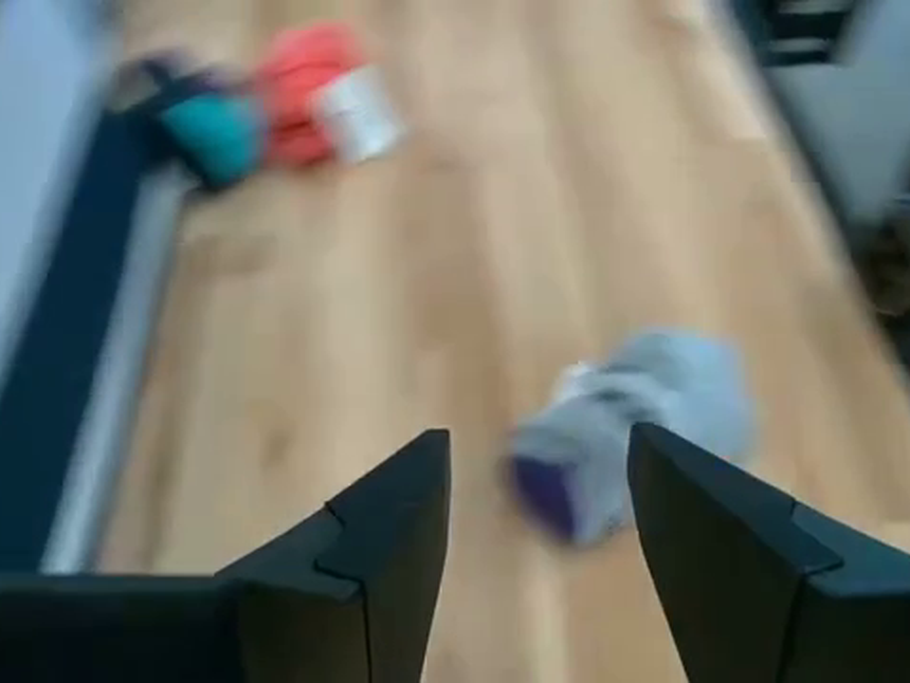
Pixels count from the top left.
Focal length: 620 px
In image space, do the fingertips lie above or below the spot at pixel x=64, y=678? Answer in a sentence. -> In the camera image, the fingertips are above the spot at pixel x=64, y=678.
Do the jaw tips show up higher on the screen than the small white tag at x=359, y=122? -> No.
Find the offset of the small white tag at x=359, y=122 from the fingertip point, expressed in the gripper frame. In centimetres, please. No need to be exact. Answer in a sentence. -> In gripper coordinates, the offset from the fingertips to the small white tag at x=359, y=122 is 10 centimeters to the left, 6 centimeters up and 33 centimeters forward.
